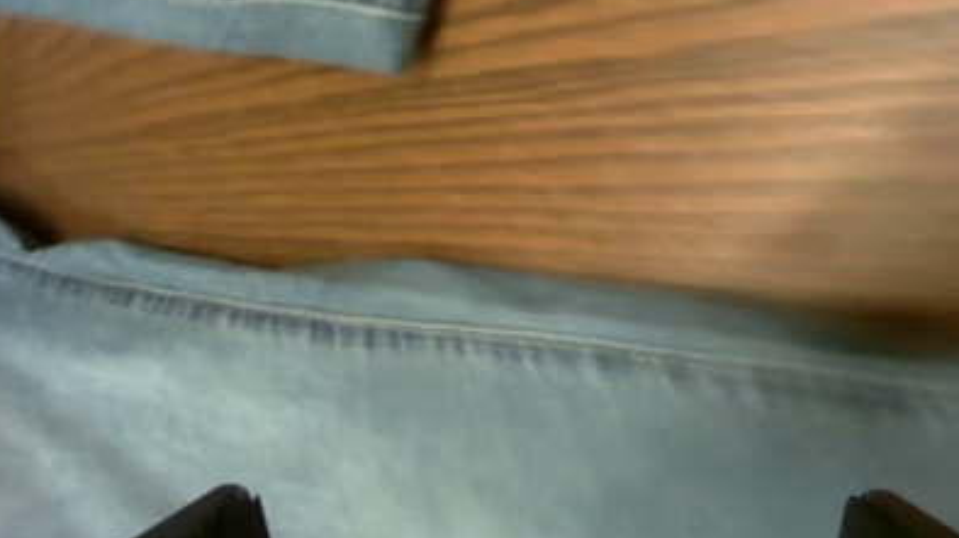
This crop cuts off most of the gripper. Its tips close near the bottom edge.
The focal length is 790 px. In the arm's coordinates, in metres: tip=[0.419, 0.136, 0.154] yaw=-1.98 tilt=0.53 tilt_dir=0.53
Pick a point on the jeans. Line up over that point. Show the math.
Jeans: at (553, 461)
Going straight down, the gripper lands at: (779, 299)
Gap right in the picture ≈ -0.075 m
Gap up in the picture ≈ -0.065 m
Picture right, in the arm's axes = (cos(yaw), sin(yaw)) = (cos(-1.98), sin(-1.98)) = (-0.398, -0.917)
Picture up, in the arm's axes = (-sin(yaw), cos(yaw)) = (0.917, -0.398)
Move = gap right × picture right + gap up × picture up = -0.075 × (-0.398, -0.917) + (-0.065) × (0.917, -0.398) = (-0.030, 0.095) m
Goal = tip + move = (0.419, 0.136) + (-0.030, 0.095) = (0.389, 0.231) m
Length of the move = √((-0.030)² + 0.095²) = 0.100 m
Lined up before moving (within 0.02 m)? 0.100 ≥ 0.02, so no
